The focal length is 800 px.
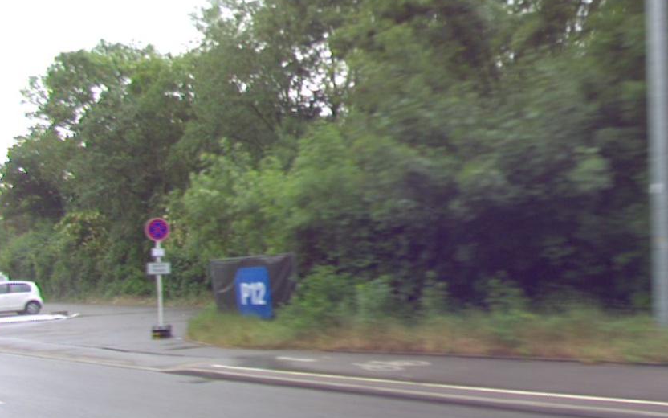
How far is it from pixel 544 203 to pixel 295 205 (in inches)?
292

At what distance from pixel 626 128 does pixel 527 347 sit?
16.0ft

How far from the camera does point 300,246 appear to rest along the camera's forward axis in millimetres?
20144

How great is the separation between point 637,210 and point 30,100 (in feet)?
185

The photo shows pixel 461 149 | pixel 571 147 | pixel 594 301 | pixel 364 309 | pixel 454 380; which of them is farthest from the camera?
pixel 364 309

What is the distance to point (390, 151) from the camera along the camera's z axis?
14143 mm

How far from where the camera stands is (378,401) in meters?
10.4

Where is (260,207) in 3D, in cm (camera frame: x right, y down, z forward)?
(-186, 0, 2196)

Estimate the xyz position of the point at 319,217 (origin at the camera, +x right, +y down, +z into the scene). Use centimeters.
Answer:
(-31, 21, 1971)

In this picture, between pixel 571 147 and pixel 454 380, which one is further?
pixel 571 147

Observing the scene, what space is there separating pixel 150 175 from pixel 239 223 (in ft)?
98.3

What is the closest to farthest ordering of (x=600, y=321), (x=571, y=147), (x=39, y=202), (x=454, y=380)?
(x=454, y=380) < (x=600, y=321) < (x=571, y=147) < (x=39, y=202)

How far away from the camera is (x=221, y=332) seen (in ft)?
65.2

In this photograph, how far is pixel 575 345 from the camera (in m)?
11.9

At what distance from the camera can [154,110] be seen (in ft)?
168

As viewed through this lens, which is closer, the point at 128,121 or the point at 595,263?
the point at 595,263

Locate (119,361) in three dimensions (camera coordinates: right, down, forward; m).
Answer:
(-4.62, 3.28, 18.45)

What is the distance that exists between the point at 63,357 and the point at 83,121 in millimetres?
38088

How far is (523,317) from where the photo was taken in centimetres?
1310

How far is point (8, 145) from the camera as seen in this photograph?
70.7m

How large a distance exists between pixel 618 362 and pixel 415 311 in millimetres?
6263

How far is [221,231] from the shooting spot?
24817 millimetres

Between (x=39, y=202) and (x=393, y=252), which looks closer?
(x=393, y=252)
